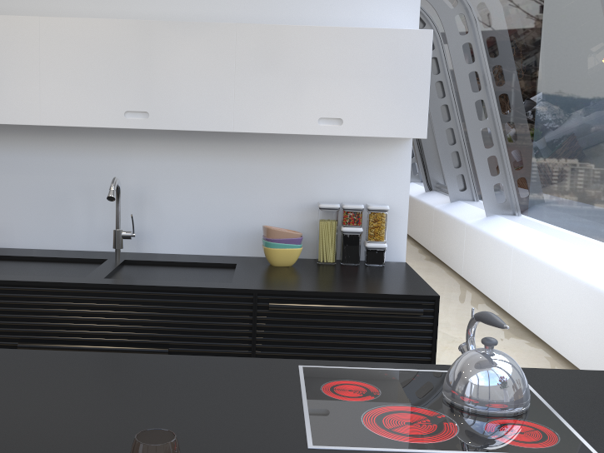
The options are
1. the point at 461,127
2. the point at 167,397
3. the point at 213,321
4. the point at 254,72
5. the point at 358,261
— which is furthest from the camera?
the point at 461,127

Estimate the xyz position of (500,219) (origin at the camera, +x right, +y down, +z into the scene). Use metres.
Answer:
(1.99, -0.07, 7.53)

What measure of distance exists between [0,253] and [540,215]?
5.09 m

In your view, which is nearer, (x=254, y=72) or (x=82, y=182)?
(x=254, y=72)

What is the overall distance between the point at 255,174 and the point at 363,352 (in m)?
1.19

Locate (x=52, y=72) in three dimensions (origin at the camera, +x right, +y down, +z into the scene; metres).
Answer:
(-1.19, -0.74, 3.47)

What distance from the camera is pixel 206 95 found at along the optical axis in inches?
138

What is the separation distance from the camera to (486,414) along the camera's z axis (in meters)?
1.86

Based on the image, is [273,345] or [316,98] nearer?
[273,345]

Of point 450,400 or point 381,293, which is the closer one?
point 450,400

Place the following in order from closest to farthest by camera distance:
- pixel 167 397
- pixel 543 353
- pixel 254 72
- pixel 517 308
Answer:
pixel 167 397 < pixel 254 72 < pixel 543 353 < pixel 517 308

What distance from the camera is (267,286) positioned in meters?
3.23

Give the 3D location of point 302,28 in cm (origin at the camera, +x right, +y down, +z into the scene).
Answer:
(0, -94, 349)

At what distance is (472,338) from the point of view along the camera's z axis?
2.05 m

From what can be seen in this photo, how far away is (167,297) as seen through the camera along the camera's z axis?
317cm

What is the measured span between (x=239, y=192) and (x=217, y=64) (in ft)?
2.41

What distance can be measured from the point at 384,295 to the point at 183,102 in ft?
4.33

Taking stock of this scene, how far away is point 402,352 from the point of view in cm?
324

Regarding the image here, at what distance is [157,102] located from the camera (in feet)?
11.5

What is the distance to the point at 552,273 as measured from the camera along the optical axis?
214 inches

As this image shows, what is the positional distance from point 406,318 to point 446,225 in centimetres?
564

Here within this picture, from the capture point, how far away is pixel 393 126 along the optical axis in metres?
3.57

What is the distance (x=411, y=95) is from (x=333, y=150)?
0.56 metres
